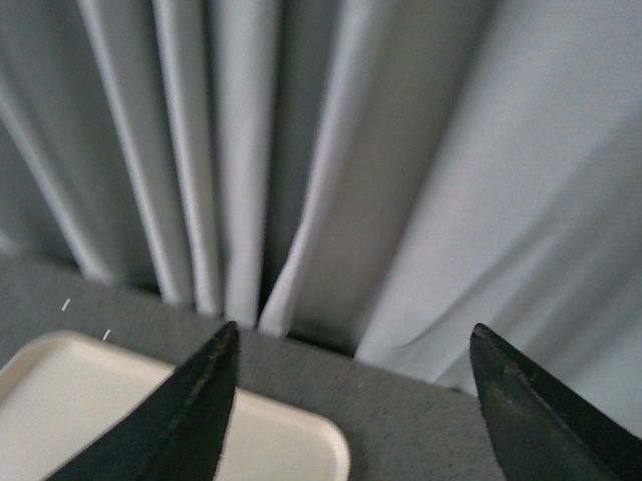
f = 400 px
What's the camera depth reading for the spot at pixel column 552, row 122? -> ~17.5 centimeters
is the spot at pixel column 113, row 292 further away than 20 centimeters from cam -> yep
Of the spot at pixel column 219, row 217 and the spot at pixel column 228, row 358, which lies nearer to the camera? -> the spot at pixel column 228, row 358
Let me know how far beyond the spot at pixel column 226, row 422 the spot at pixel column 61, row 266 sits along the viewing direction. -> ~37.6 centimeters
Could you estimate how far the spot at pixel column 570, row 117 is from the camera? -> ~17.0 centimeters
